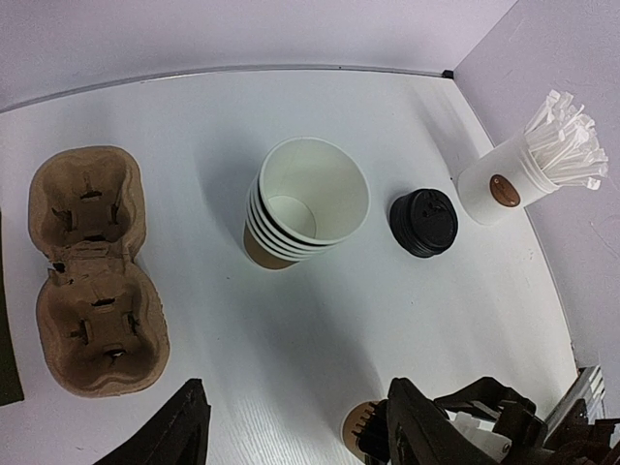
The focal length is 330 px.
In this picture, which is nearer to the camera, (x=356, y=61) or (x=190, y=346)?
(x=190, y=346)

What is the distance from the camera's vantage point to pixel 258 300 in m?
0.339

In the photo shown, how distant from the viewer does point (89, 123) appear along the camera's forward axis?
0.347 m

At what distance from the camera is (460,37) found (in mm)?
549

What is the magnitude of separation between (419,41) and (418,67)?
0.273 ft

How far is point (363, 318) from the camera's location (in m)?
0.368

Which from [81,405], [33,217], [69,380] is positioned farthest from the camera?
[81,405]

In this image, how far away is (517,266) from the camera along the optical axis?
0.488 metres

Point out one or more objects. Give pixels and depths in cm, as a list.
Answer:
- brown two-hole pulp carrier [91, 271]: 22.1 cm

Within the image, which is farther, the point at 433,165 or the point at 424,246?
the point at 433,165

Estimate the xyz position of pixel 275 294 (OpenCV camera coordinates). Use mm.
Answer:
(-27, 72, 348)

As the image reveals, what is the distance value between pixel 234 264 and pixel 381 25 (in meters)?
0.455

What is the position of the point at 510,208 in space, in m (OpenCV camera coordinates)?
(0.317, -0.027, 0.430)

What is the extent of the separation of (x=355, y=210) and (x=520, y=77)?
1.832 feet

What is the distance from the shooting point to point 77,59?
331 mm

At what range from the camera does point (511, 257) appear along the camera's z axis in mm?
490

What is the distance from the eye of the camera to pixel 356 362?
345mm

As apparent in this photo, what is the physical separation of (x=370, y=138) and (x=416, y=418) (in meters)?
0.453
